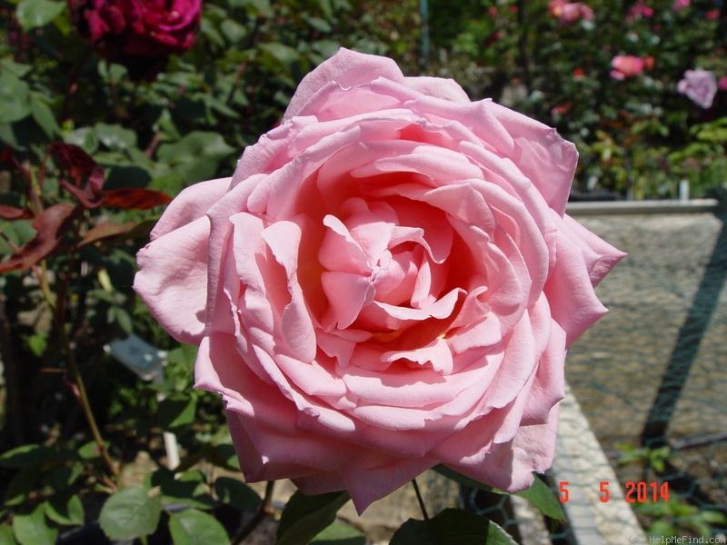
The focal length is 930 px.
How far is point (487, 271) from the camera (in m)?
0.24
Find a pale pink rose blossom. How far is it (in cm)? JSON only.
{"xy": [382, 286], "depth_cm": 23.5}
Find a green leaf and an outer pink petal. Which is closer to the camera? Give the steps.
Green leaf: pixel (529, 494), depth ≈ 27.9 cm
Outer pink petal: pixel (578, 279), depth ≈ 23.4 cm
Comparison: 23.4 < 27.9
Answer: outer pink petal
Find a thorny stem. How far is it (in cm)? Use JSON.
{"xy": [71, 360], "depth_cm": 35.8}
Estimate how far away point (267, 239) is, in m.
0.23
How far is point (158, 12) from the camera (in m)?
0.41
